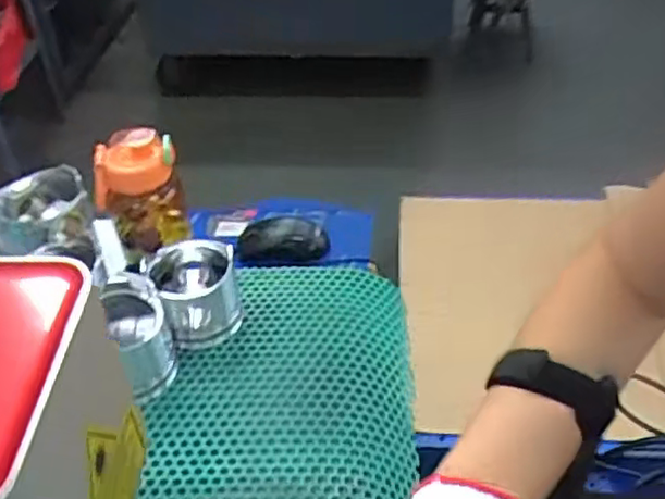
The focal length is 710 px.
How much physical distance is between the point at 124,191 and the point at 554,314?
1.791ft

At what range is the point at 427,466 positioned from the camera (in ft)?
4.476

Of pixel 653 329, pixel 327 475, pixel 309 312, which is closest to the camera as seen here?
pixel 653 329

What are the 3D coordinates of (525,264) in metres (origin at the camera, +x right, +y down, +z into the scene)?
(0.503, 0.040, 1.866)

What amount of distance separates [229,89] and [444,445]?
179.5 cm

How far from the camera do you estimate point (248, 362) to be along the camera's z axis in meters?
0.743

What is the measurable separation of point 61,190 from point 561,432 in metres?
0.720

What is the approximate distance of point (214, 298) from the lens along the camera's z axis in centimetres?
73.7

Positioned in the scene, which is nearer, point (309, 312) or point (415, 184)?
point (309, 312)

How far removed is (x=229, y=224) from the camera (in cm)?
95.6

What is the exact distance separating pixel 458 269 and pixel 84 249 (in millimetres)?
1270

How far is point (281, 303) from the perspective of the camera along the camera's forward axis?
2.653ft

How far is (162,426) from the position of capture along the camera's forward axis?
685 millimetres

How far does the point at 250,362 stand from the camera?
74.3cm

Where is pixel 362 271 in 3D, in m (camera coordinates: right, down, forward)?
(0.037, 0.027, 0.868)

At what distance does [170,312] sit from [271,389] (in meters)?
0.130

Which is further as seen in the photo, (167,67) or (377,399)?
(167,67)

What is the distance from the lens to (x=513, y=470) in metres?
0.378

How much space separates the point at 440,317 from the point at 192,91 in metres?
1.451

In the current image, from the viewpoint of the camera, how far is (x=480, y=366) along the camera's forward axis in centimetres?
174.5

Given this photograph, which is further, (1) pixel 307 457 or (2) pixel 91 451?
(1) pixel 307 457

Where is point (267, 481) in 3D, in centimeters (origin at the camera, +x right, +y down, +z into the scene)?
(-5.9, 20.8, 63.4)

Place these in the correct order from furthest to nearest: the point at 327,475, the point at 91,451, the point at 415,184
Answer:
the point at 415,184
the point at 327,475
the point at 91,451
